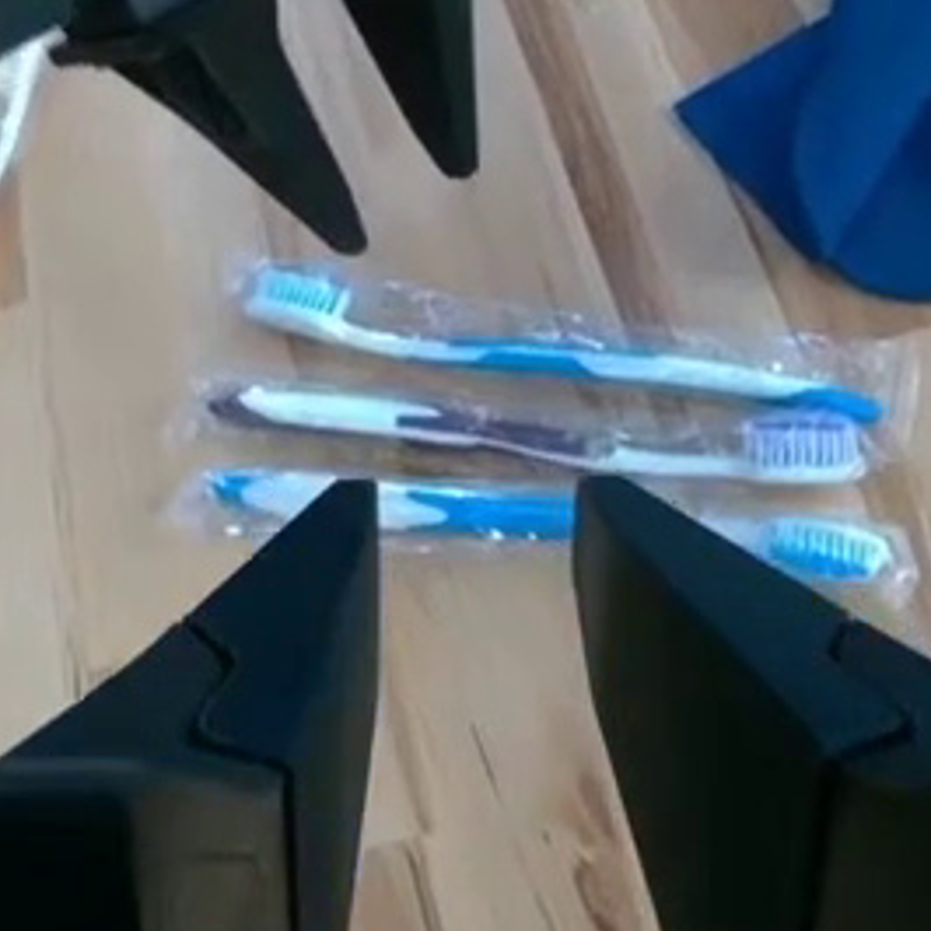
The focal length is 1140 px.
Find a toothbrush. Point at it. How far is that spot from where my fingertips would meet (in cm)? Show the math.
Where the fingertips would meet: at (496, 515), depth: about 10.9 cm
Toothbrush: at (796, 446), depth: about 29.9 cm
Forward = object depth - fingertip depth = 29.9 - 10.9 = 19.0 cm
Right of the fingertips: about 9.8 cm
Down from the fingertips: about 1.4 cm
Distance = sqrt(forward^2 + right^2 + down^2) = sqrt(19.0^2 + 9.8^2 + 1.4^2) = 21.4 cm
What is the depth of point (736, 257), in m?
0.335
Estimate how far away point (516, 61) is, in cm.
38.0
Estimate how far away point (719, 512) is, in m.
0.305
